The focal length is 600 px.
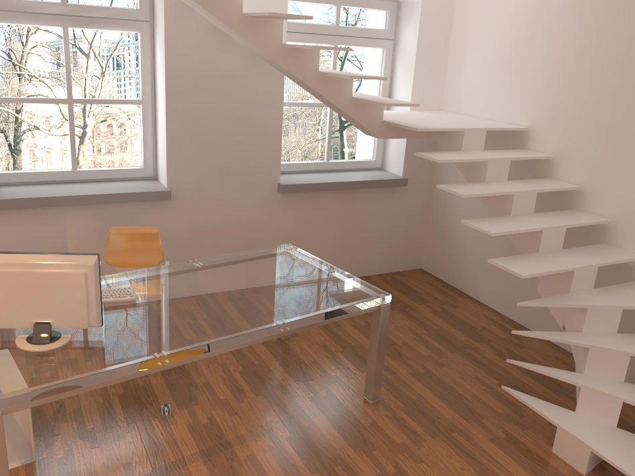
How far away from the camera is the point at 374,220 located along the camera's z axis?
5.83m

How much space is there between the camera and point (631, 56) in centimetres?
405

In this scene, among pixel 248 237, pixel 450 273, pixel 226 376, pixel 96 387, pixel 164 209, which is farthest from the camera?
pixel 450 273

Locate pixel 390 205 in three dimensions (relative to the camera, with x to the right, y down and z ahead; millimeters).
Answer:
(716, -323, 5866)

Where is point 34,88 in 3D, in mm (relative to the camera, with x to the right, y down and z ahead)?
(-2843, -1504, 6001)

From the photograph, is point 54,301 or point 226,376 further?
point 226,376

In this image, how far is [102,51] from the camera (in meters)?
6.19

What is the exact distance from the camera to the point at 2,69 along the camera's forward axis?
582 cm

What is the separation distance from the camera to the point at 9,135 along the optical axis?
6.02 meters

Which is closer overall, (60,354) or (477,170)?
(60,354)

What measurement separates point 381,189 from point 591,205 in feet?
6.41

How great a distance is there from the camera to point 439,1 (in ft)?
17.8

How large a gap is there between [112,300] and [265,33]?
2.08m

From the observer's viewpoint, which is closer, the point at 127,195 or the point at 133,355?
the point at 133,355

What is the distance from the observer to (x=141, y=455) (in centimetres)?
321

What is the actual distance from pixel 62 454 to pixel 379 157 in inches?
158

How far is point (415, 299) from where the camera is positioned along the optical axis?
18.0 feet

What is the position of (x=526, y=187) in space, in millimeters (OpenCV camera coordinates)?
(1502, -364, 4322)

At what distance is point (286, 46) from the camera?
4.11 meters

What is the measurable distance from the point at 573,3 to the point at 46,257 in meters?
3.97

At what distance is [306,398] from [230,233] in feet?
6.01

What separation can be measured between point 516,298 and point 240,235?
245 cm

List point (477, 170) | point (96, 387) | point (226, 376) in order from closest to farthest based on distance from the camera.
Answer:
point (96, 387)
point (226, 376)
point (477, 170)
